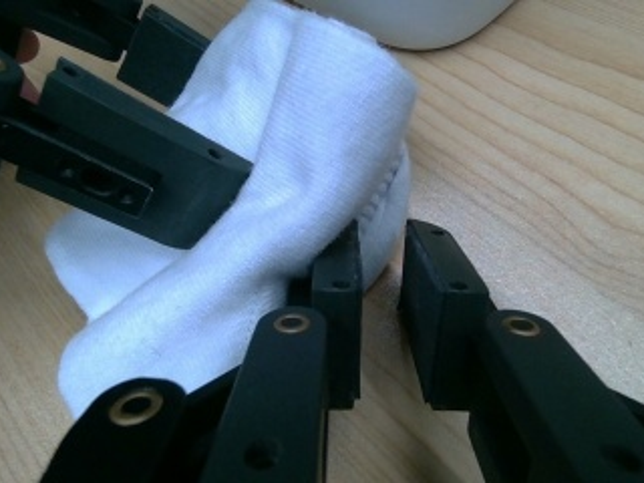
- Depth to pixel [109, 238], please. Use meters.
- 0.109 m
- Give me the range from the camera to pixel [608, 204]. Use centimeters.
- 11.3 cm
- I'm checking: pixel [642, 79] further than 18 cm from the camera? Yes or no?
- No
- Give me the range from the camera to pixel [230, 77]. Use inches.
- 3.9 in
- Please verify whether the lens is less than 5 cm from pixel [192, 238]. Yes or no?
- No
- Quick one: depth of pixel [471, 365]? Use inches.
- 2.9 in
